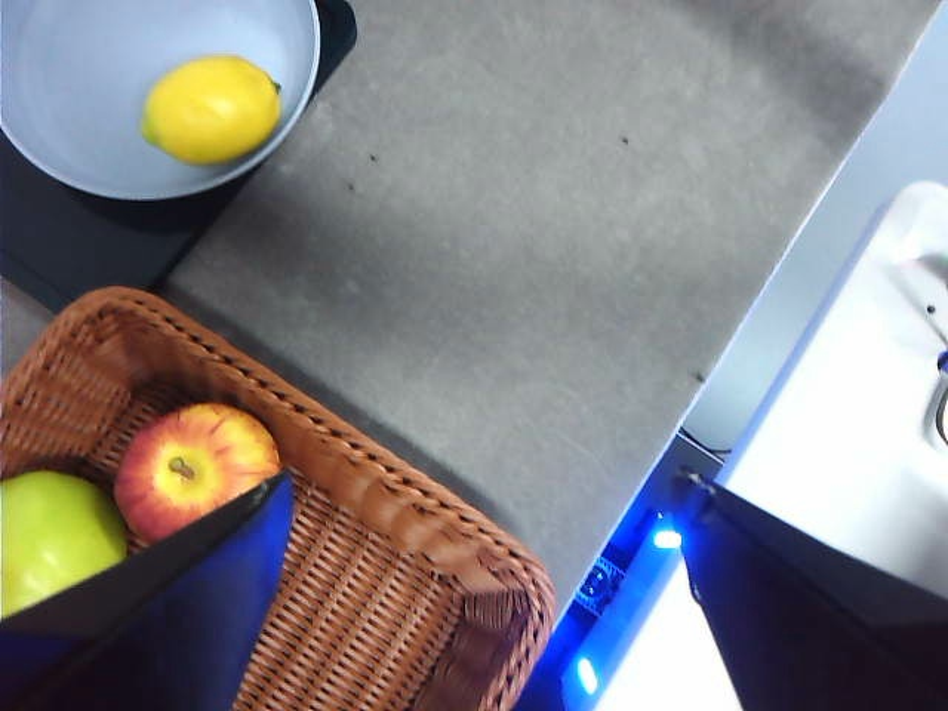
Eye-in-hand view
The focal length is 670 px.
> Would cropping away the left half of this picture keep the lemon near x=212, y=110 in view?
no
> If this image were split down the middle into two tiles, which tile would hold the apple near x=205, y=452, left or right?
left
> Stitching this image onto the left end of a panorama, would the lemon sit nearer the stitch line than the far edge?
no
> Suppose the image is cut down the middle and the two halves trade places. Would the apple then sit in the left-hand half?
no
